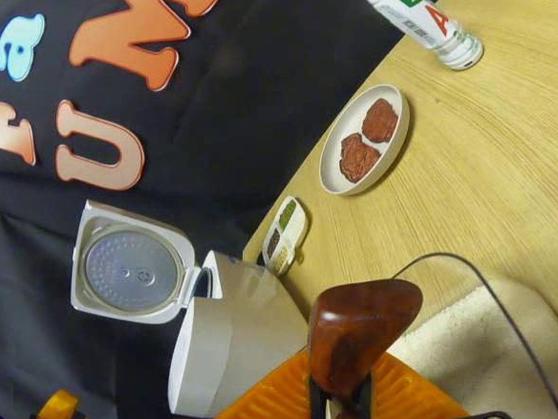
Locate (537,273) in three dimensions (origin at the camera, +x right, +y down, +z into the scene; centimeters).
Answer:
(18.3, 5.4, 15.7)

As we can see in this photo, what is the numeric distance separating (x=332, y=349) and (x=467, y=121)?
0.315 meters

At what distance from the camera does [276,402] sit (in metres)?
0.090

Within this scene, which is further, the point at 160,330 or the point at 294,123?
the point at 160,330

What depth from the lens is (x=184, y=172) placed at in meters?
0.804

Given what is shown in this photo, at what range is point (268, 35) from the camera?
0.546 m

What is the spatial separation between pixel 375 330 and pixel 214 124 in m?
0.706

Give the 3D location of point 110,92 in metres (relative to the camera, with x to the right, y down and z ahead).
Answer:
(-0.431, -0.316, 0.617)

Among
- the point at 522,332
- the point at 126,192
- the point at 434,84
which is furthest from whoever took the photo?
the point at 126,192

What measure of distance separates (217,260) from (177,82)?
467 millimetres

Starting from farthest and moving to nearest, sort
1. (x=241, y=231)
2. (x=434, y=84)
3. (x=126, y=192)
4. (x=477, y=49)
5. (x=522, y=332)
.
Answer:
1. (x=241, y=231)
2. (x=126, y=192)
3. (x=434, y=84)
4. (x=477, y=49)
5. (x=522, y=332)

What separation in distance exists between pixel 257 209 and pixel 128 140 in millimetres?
442

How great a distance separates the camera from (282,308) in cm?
36.6

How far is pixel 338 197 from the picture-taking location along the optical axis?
1.618 ft

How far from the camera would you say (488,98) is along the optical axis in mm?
256

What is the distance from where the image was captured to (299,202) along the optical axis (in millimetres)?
646

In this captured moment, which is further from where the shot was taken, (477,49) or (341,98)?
(341,98)

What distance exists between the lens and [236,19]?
1.691 feet

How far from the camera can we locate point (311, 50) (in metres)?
0.568

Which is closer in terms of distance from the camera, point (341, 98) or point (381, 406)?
point (381, 406)

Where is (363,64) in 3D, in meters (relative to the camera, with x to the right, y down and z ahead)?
(0.171, -0.364, 0.585)

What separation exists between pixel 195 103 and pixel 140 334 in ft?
3.261

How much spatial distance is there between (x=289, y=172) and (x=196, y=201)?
0.962 feet
